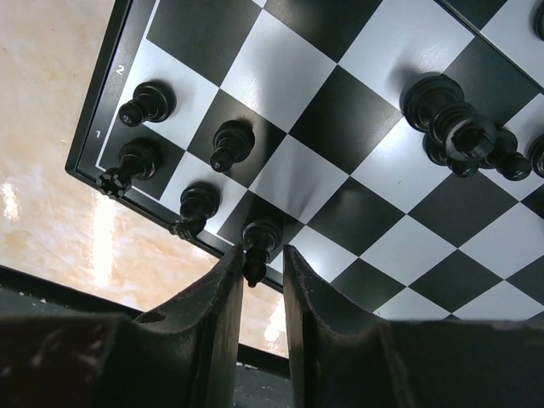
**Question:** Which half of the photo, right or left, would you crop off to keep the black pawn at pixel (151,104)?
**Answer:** right

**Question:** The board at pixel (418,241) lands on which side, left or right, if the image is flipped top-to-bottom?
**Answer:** right

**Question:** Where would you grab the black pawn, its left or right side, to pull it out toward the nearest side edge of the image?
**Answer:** left

